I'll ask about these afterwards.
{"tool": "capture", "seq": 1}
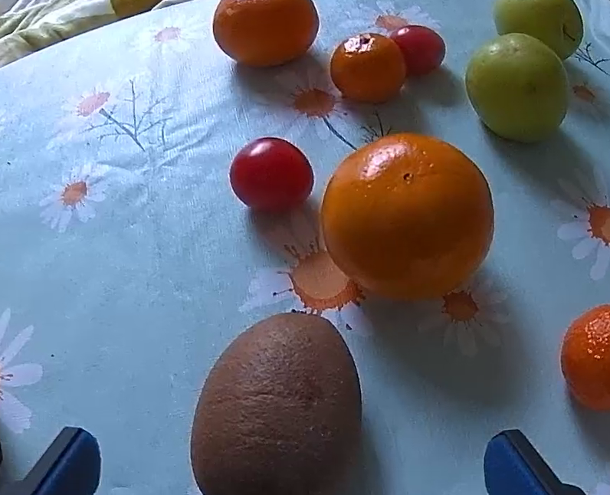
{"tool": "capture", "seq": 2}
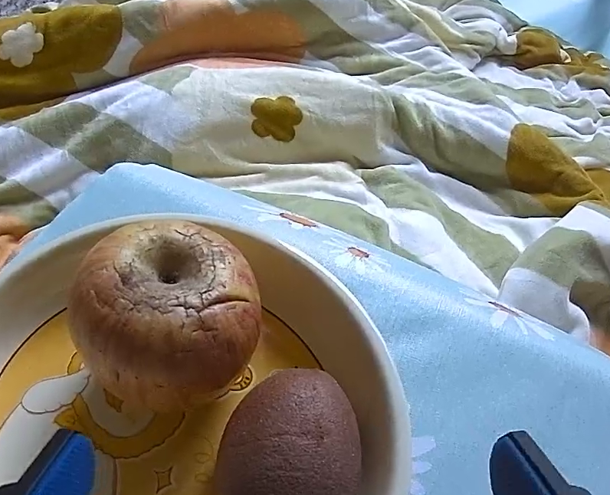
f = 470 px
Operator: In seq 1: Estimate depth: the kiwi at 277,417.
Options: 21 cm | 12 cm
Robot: 12 cm
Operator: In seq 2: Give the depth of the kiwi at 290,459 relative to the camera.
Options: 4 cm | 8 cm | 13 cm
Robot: 13 cm
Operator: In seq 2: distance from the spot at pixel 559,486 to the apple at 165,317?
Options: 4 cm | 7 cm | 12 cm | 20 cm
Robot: 12 cm
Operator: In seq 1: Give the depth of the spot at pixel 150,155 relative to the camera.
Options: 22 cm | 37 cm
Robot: 22 cm
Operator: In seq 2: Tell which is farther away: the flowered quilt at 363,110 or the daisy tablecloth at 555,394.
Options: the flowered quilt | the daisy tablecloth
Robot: the flowered quilt
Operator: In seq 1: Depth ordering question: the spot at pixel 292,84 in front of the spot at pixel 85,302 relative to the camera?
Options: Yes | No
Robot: No
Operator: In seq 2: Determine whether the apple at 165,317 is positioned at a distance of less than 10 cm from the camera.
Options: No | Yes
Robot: No
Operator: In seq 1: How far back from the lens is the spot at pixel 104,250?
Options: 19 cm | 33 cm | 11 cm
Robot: 19 cm
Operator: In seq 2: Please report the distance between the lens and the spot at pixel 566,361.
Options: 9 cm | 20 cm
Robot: 20 cm
